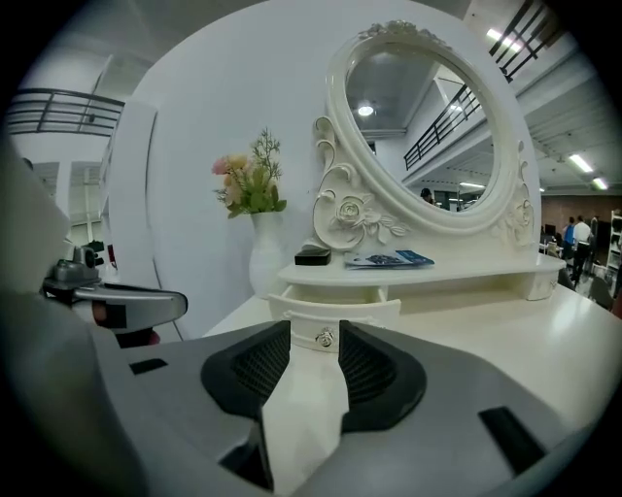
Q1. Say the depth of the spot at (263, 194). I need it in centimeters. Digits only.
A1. 27.7

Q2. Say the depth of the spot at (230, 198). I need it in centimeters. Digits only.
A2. 26.3

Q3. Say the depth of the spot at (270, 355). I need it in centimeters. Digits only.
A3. 7.2

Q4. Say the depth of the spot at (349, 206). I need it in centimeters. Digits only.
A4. 28.4

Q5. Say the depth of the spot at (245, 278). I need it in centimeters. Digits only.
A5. 46.1

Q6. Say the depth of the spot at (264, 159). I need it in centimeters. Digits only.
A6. 22.8

